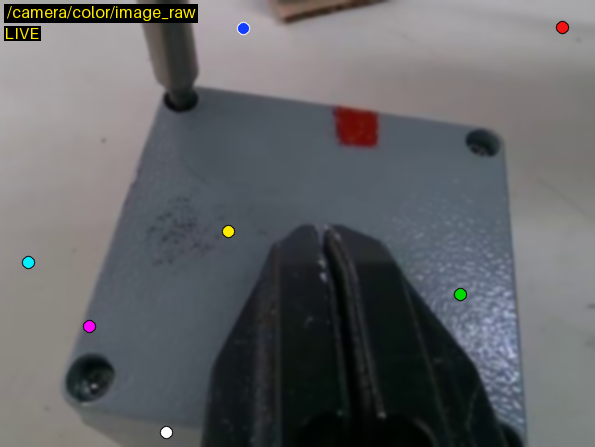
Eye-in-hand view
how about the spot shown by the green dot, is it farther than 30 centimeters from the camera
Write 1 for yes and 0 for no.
0
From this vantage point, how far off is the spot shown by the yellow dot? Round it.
11 centimeters.
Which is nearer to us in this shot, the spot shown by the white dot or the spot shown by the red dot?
The spot shown by the white dot.
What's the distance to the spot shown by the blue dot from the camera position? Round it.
22 centimeters.
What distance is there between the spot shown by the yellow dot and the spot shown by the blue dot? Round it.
13 centimeters.
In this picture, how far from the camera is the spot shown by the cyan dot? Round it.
16 centimeters.
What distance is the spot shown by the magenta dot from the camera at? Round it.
10 centimeters.
